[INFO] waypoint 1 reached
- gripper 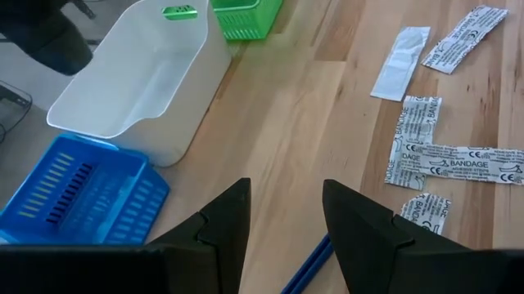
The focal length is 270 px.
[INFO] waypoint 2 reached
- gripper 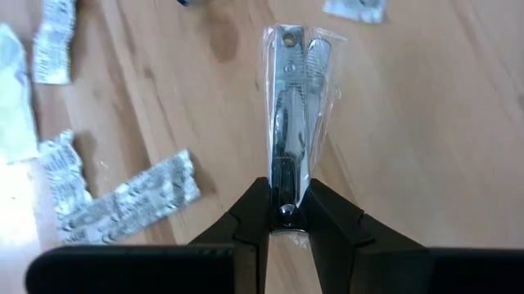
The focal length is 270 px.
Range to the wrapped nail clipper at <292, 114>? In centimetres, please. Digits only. 10.0
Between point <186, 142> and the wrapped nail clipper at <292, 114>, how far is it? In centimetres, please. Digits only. 7.3
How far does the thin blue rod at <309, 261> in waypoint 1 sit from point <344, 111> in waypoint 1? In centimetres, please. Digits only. 14.3
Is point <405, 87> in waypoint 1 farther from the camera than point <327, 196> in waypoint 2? Yes.
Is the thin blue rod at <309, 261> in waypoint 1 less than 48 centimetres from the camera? Yes.
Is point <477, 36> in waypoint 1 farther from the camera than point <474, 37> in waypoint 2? Yes.
